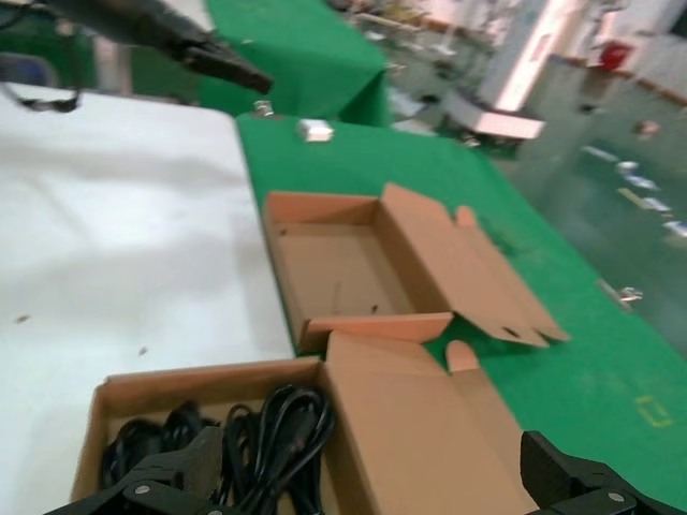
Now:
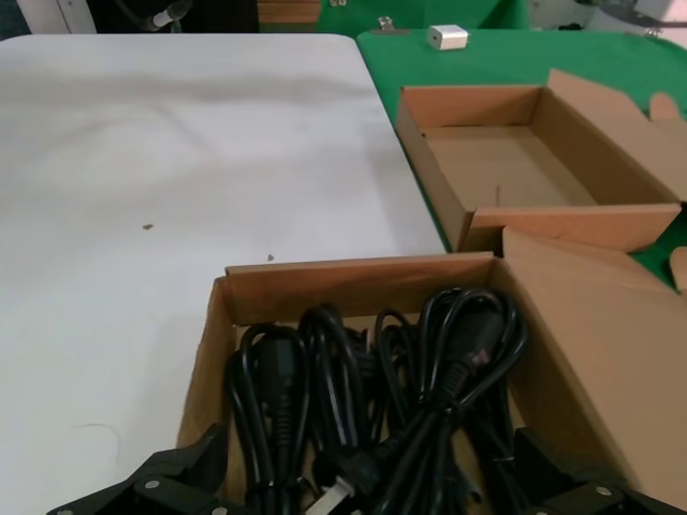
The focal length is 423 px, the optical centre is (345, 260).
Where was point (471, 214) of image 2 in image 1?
[308, 321]
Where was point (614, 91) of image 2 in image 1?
[433, 202]
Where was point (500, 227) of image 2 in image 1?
[329, 331]
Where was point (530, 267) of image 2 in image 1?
[345, 367]
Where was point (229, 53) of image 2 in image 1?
[109, 121]
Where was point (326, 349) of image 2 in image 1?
[187, 439]
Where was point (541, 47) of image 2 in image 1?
[389, 147]
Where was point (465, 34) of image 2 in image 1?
[330, 130]
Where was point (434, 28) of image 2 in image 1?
[304, 121]
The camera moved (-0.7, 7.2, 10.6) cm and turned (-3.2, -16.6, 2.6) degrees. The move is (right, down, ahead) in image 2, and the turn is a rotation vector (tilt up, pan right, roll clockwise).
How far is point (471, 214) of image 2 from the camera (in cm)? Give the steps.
In image 1: (308, 321)
Lens distortion: small
Without the rotation = (308, 321) rotated by (3.2, 16.6, -2.6) degrees = (434, 297)
Disparity in y = 297 - 214 = 83 px
Pixels from centre = 297 - 260 = 37 px
Depth = (focal length × move down - pixels from centre × move ahead) / disparity = (423 × 7.2 - 37 × 10.6) / 83 = (3045.6 - 392.2) / 83 = 2653.4 / 83 = 32.0 cm
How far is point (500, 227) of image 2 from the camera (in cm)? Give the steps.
In image 1: (329, 331)
Lens distortion: small
Without the rotation = (329, 331) rotated by (3.2, 16.6, -2.6) degrees = (456, 306)
Disparity in y = 306 - 227 = 79 px
Pixels from centre = 306 - 260 = 46 px
Depth = (focal length × move down - pixels from centre × move ahead) / disparity = (423 × 7.2 - 46 × 10.6) / 79 = (3045.6 - 487.6) / 79 = 2558 / 79 = 32.4 cm
